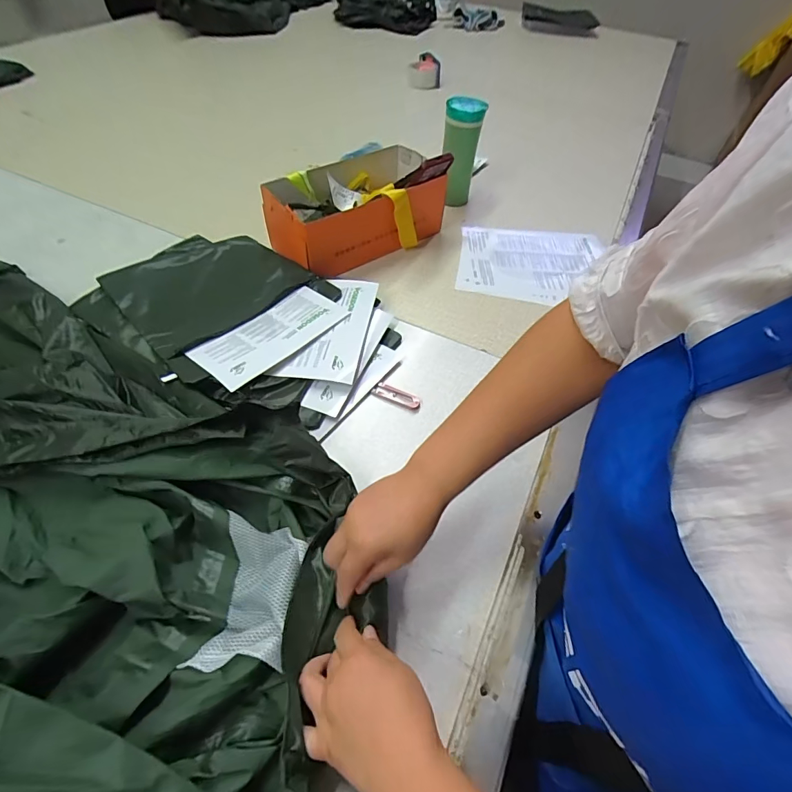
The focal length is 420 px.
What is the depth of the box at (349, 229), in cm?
77.6
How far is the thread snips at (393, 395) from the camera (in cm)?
59.2
